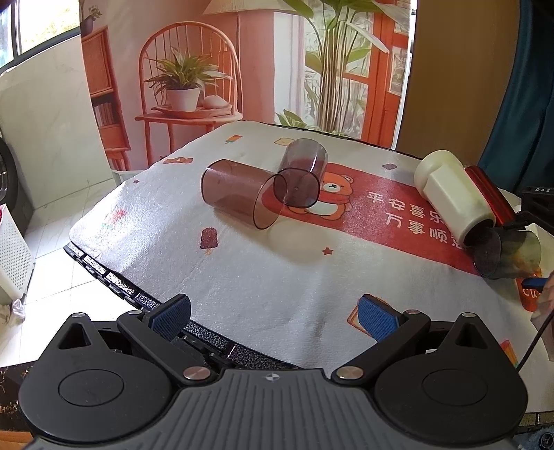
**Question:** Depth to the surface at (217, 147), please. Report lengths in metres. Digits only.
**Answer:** 0.520

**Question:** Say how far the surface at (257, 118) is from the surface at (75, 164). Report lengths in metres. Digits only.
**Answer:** 1.304

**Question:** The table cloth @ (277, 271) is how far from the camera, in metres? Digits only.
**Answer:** 0.274

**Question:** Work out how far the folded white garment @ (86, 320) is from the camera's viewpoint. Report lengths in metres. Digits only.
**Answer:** no folded white garment in view

